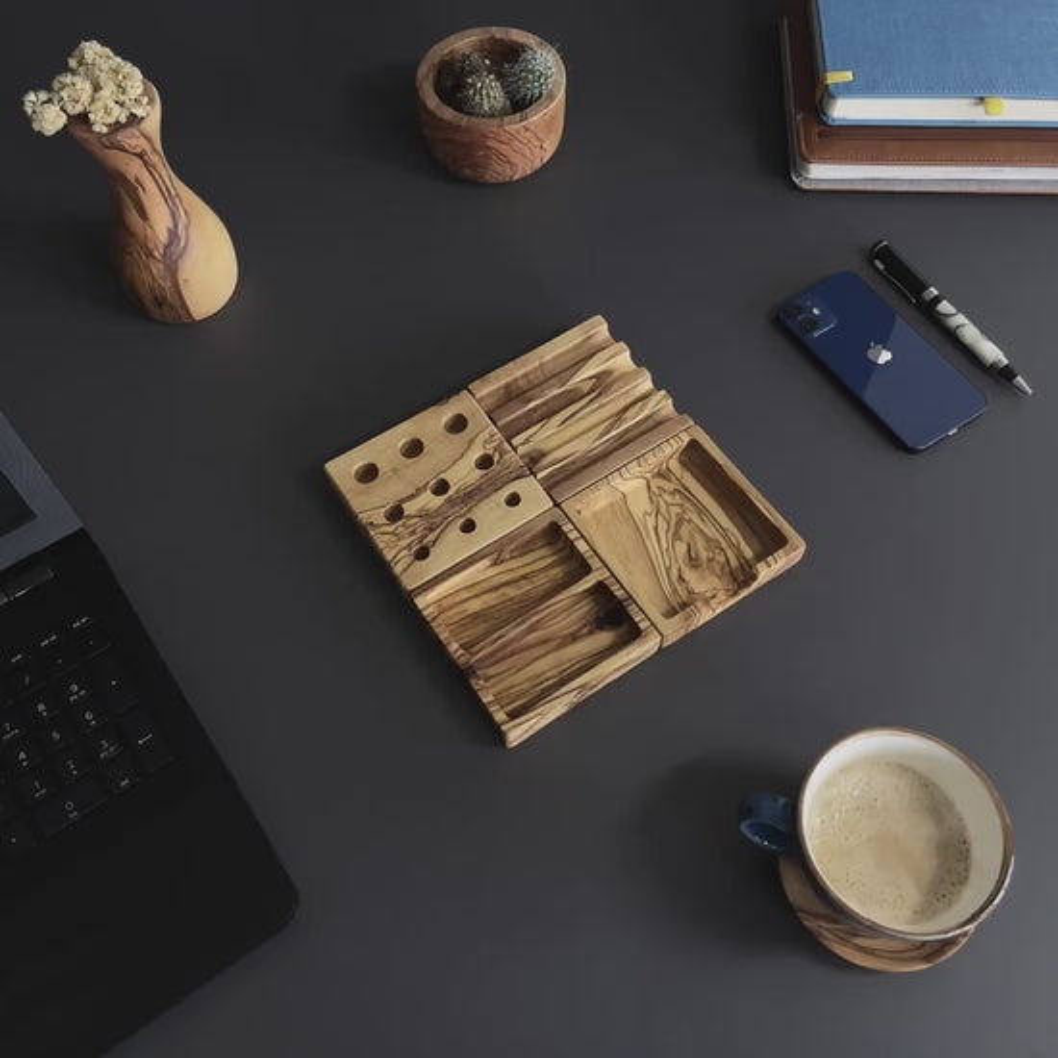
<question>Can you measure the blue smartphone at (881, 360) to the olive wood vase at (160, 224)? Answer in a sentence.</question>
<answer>Taking depth into account, the blue smartphone at (881, 360) and the olive wood vase at (160, 224) are 41.7 centimetres apart.</answer>
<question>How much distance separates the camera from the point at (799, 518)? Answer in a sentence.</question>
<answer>Looking through the camera, the point at (799, 518) is about 100.5 centimetres away.</answer>
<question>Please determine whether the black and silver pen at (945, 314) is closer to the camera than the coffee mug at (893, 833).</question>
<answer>No</answer>
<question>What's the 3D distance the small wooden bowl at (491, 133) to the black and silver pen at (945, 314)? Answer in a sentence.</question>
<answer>The small wooden bowl at (491, 133) and the black and silver pen at (945, 314) sit about 28.7 centimetres from each other.</answer>
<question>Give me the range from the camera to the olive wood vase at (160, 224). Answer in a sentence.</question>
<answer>The olive wood vase at (160, 224) is at a depth of 99.4 centimetres.</answer>
